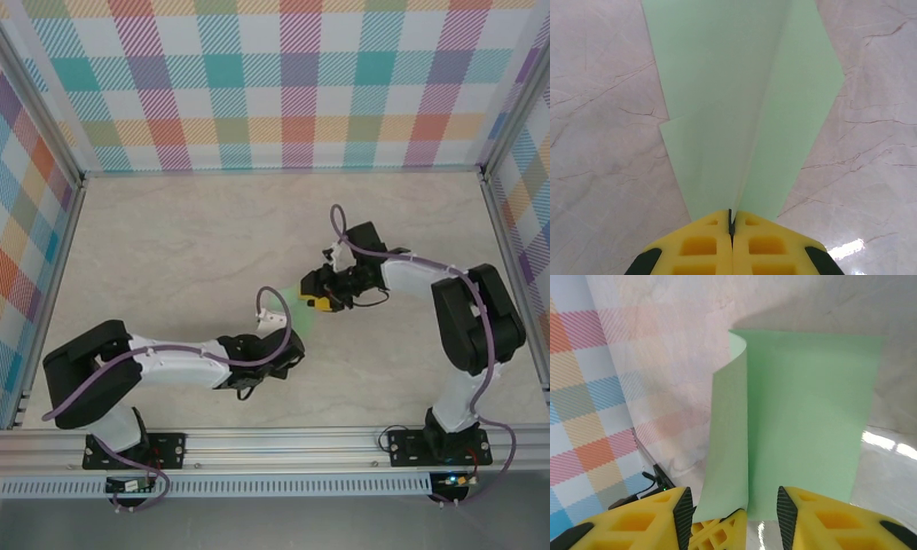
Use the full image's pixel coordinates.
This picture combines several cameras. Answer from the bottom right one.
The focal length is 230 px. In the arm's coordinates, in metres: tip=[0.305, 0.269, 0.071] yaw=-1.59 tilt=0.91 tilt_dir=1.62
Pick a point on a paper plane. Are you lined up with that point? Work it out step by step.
Paper plane: at (808, 412)
Going straight down, the gripper lands at: (821, 440)
Offset right in the image ≈ -0.011 m
Offset up in the image ≈ 0.013 m
Image right, in the arm's axes = (cos(yaw), sin(yaw)) = (cos(-1.59), sin(-1.59)) = (-0.019, -1.000)
Image up, in the arm's axes = (-sin(yaw), cos(yaw)) = (1.000, -0.019)
Move = offset right * image right + offset up * image up = -0.011 * (-0.019, -1.000) + 0.013 * (1.000, -0.019) = (0.013, 0.011) m
Target = tip + move = (0.305, 0.269) + (0.013, 0.011) = (0.318, 0.280) m
Length of the move = sqrt(0.013^2 + 0.011^2) = 0.017 m
Lined up (within 0.02 m)? 0.017 < 0.02, so yes
